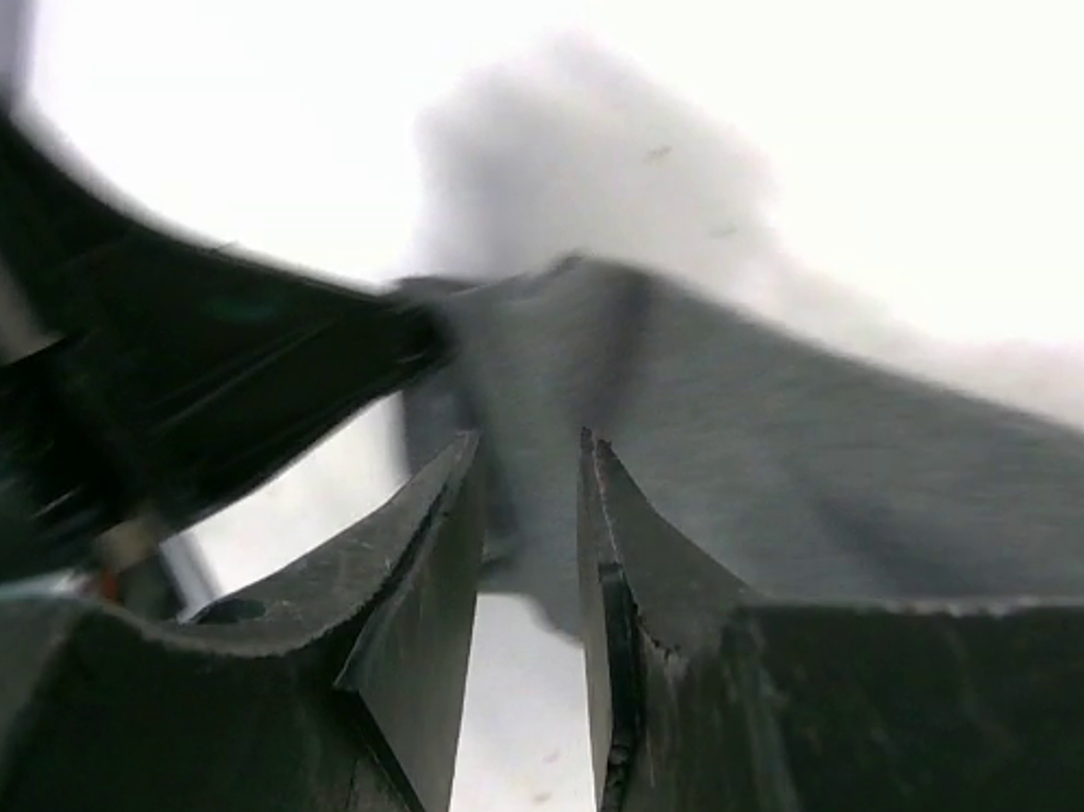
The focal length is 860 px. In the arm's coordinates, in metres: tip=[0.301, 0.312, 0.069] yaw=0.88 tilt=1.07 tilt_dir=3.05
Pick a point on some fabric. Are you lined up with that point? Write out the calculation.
Fabric: pixel (839, 480)
Where the gripper would land if lowered straight down: (720, 422)
Gap right in the image ≈ 0.028 m
Gap up in the image ≈ -0.009 m
Image right, in the arm's axes = (cos(yaw), sin(yaw)) = (cos(0.88), sin(0.88)) = (0.637, 0.771)
Image up, in the arm's axes = (-sin(yaw), cos(yaw)) = (-0.771, 0.637)
Move = gap right · image right + gap up · image up = 0.028 · (0.637, 0.771) + (-0.009) · (-0.771, 0.637) = (0.025, 0.016) m
New position = tip + move = (0.301, 0.312) + (0.025, 0.016) = (0.326, 0.328) m
Length of the move = √(0.025² + 0.016²) = 0.030 m
Lined up (within 0.02 m)? 0.030 ≥ 0.02, so no
